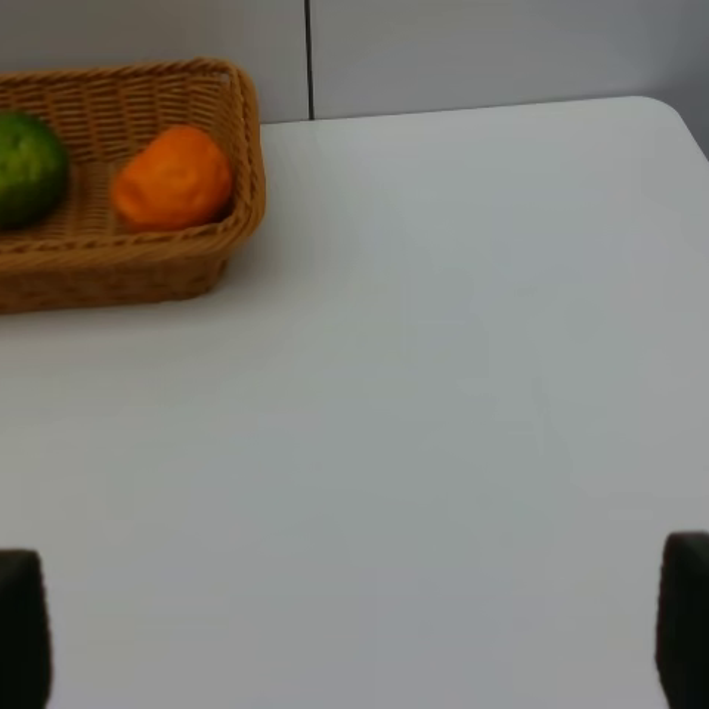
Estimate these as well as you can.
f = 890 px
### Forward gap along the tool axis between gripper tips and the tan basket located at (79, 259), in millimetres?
371

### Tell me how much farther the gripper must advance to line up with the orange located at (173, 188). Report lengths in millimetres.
414

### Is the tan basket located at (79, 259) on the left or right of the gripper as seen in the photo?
left

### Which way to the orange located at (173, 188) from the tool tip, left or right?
left

